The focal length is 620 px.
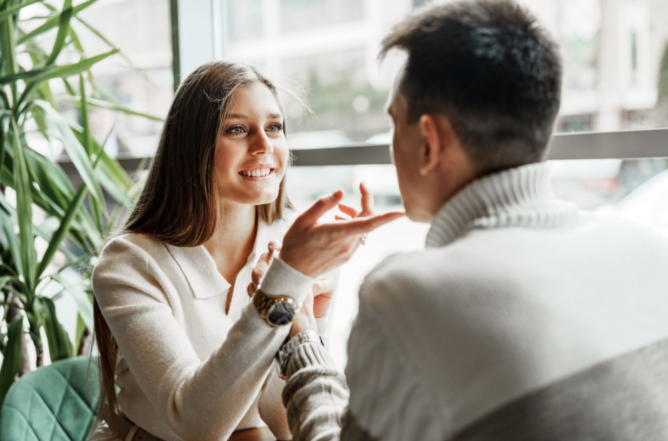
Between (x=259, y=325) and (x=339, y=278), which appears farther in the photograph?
(x=339, y=278)

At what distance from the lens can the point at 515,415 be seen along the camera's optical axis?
2.31 feet

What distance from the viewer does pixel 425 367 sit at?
732 millimetres

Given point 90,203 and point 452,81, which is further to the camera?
point 90,203

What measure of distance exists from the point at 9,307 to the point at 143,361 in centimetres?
100

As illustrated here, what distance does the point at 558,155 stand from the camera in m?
1.60

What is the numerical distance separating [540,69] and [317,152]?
4.31 feet

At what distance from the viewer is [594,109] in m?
1.68

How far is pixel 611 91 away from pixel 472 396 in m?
1.25

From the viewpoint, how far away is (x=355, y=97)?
2215mm

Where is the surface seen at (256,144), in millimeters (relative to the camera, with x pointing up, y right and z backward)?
(174, -177, -1430)

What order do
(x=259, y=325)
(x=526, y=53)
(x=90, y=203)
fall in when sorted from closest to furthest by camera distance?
(x=526, y=53) < (x=259, y=325) < (x=90, y=203)

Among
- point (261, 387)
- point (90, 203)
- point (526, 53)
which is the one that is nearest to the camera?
point (526, 53)

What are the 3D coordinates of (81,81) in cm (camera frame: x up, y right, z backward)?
(43, -78, -193)

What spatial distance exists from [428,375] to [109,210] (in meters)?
2.75

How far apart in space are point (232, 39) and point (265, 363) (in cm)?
178

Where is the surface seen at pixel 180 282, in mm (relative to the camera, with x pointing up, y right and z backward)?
(-143, -352, -1430)

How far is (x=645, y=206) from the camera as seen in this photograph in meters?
1.66

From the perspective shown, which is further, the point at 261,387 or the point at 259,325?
the point at 261,387

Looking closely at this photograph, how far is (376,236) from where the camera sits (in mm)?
2264

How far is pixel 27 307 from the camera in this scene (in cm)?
190

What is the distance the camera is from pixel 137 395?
4.68 ft

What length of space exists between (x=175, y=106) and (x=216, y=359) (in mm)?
637
